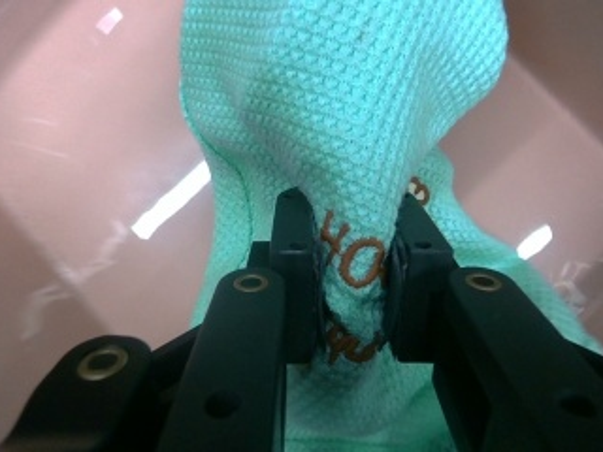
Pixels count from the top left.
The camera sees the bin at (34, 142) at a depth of 171 millimetres.
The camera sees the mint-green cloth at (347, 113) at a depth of 85 millimetres.
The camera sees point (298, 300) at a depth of 83 millimetres.
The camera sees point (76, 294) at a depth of 165 millimetres.
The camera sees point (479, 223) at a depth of 146 millimetres.
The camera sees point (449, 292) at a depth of 74 millimetres.
